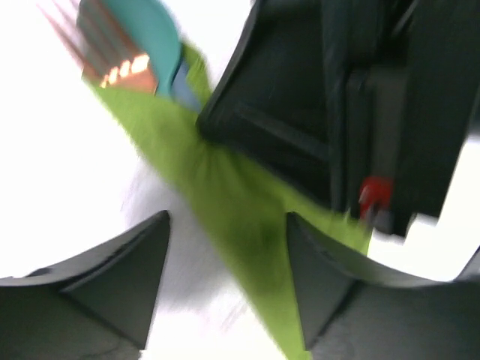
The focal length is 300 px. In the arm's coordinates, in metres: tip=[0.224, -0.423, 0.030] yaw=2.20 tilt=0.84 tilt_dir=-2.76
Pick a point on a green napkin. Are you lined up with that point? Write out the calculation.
Green napkin: pixel (241, 204)
Going straight down, the gripper lands at: (225, 214)
Error right in the image ≈ 0.009 m
Error up in the image ≈ 0.005 m
Image right, in the arm's axes = (cos(yaw), sin(yaw)) = (cos(2.20), sin(2.20)) = (-0.589, 0.808)
Image up, in the arm's axes = (-sin(yaw), cos(yaw)) = (-0.808, -0.589)
Move = error right · image right + error up · image up = 0.009 · (-0.589, 0.808) + 0.005 · (-0.808, -0.589) = (-0.009, 0.004) m
Goal = tip + move = (0.224, -0.423) + (-0.009, 0.004) = (0.215, -0.419) m
Distance to move = √((-0.009)² + 0.004²) = 0.010 m
Lined up (within 0.02 m)? 0.010 < 0.02, so yes
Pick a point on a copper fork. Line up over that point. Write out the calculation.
Copper fork: pixel (110, 59)
Going straight down, the gripper lands at: (225, 214)
Error right in the image ≈ -0.055 m
Error up in the image ≈ 0.076 m
Image right, in the arm's axes = (cos(yaw), sin(yaw)) = (cos(2.20), sin(2.20)) = (-0.589, 0.808)
Image up, in the arm's axes = (-sin(yaw), cos(yaw)) = (-0.808, -0.589)
Move = error right · image right + error up · image up = -0.055 · (-0.589, 0.808) + 0.076 · (-0.808, -0.589) = (-0.029, -0.089) m
Goal = tip + move = (0.224, -0.423) + (-0.029, -0.089) = (0.195, -0.512) m
Distance to move = √((-0.029)² + (-0.089)²) = 0.094 m
Lined up already (within 0.02 m)? 0.094 ≥ 0.02, so no
